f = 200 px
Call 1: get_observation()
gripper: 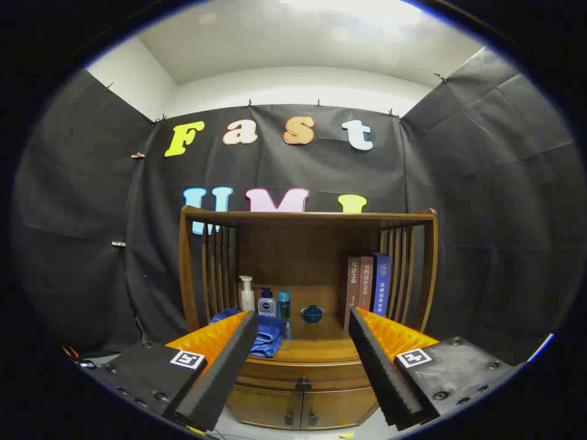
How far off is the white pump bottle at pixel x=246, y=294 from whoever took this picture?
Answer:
22.5 inches
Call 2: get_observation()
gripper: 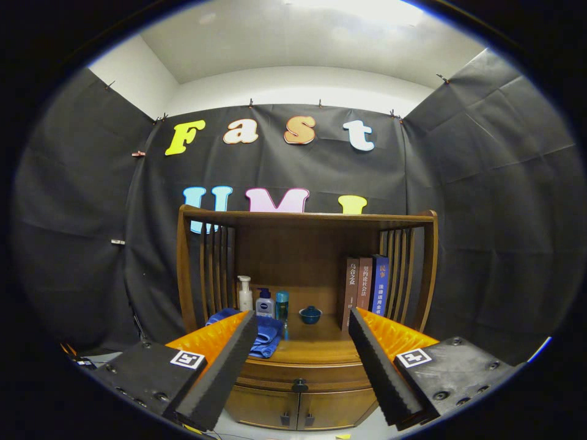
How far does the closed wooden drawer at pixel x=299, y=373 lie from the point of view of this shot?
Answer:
12.1 inches
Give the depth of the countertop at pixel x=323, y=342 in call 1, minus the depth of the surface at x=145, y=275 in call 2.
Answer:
-23.6 inches
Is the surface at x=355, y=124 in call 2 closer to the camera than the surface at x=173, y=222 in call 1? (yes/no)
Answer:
No
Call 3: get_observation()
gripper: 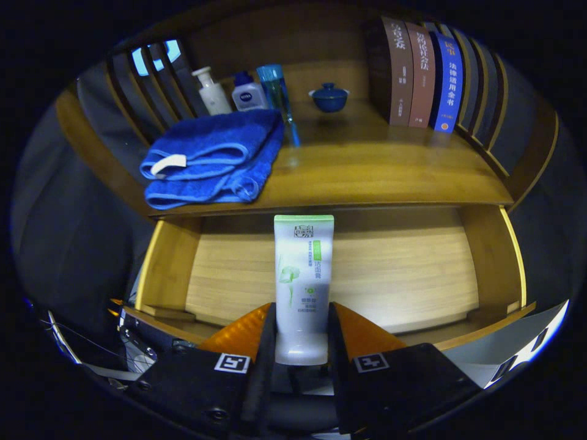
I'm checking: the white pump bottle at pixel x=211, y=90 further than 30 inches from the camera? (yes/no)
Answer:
No
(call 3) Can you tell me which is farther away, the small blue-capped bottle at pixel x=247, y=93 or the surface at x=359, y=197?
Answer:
The small blue-capped bottle at pixel x=247, y=93
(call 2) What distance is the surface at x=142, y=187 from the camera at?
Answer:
43.9 inches
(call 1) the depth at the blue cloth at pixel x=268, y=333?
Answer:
15.8 inches
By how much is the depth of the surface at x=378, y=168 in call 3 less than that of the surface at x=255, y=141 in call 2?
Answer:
40.2 inches
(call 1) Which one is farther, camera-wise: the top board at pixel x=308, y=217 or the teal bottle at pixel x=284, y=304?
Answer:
The teal bottle
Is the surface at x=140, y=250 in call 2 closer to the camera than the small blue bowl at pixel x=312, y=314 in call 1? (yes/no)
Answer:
No
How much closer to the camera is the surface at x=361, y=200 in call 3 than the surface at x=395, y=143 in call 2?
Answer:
40.6 inches
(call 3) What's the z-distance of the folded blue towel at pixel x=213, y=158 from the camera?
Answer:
8.2 inches
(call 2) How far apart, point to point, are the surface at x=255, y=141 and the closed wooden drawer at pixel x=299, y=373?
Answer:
54.2 inches
